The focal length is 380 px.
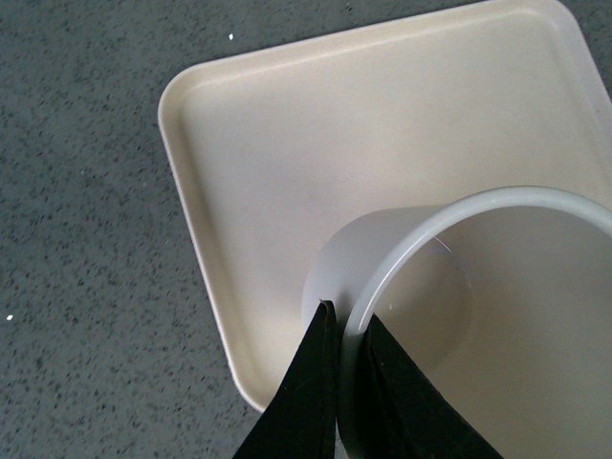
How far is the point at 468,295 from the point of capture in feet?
0.57

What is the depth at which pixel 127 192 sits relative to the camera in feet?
0.76

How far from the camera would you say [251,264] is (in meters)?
0.23

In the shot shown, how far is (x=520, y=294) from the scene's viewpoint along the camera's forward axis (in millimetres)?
144

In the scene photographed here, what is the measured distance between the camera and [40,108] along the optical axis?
9.17 inches

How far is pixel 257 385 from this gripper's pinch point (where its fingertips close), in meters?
0.14

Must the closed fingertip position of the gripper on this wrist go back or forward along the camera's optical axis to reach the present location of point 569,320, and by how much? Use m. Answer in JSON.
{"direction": "forward", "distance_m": 0.023}

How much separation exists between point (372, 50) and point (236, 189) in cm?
13.8

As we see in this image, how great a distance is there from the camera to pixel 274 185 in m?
0.24

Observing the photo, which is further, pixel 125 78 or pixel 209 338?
pixel 125 78

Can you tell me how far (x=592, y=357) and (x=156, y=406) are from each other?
0.20 meters

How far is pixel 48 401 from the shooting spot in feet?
0.67

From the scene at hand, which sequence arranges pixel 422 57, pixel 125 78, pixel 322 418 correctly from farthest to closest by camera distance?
1. pixel 422 57
2. pixel 125 78
3. pixel 322 418

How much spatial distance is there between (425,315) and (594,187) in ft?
0.63

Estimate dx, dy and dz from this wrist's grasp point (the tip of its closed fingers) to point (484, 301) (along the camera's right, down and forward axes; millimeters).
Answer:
(69, 8, 64)

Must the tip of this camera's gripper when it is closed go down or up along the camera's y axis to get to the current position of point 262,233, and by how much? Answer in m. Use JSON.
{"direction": "up", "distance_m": 0.022}

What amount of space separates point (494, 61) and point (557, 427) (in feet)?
0.83

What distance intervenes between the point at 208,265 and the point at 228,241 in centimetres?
1.9

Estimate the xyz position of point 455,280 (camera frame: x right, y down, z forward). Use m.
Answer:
(0.070, 0.021, 0.177)

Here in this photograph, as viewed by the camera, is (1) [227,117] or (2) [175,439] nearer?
(2) [175,439]

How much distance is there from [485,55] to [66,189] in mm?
298

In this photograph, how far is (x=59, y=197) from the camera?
0.23 meters

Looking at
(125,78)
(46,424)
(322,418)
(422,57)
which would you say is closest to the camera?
(322,418)

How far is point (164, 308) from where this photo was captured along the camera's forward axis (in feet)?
0.72

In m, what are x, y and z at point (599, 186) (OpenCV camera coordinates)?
(0.211, -0.035, 0.271)

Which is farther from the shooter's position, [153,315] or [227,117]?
[227,117]

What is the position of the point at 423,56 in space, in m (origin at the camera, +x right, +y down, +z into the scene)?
(0.084, -0.127, 0.270)
